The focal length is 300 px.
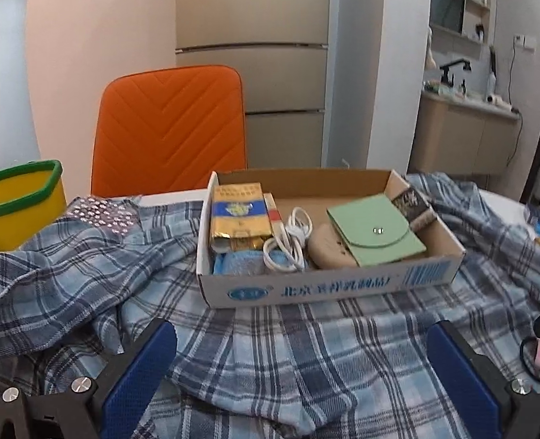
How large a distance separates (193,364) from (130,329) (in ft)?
0.184

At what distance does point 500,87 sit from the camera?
1.434m

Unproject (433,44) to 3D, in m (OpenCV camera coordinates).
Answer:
(0.955, -1.088, 1.380)

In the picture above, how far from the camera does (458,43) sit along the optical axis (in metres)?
1.383

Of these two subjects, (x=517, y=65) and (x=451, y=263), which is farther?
(x=517, y=65)

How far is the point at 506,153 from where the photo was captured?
1360mm

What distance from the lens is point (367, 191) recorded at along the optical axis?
1.286ft

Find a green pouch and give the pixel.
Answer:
(373, 236)

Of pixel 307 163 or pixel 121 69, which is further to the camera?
pixel 121 69

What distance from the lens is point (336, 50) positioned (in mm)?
1367

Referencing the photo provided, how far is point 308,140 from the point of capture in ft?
3.536

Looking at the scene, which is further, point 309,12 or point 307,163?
point 307,163

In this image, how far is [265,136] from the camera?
103.4cm

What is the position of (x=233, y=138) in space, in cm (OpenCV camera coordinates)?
(-7.2, -15.9, 56.8)

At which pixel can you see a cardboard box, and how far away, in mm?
[330, 290], 235 mm

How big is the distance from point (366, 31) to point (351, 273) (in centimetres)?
125.0

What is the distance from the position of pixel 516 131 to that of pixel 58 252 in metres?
2.069

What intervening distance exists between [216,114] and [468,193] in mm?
478

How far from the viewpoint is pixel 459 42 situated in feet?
4.522
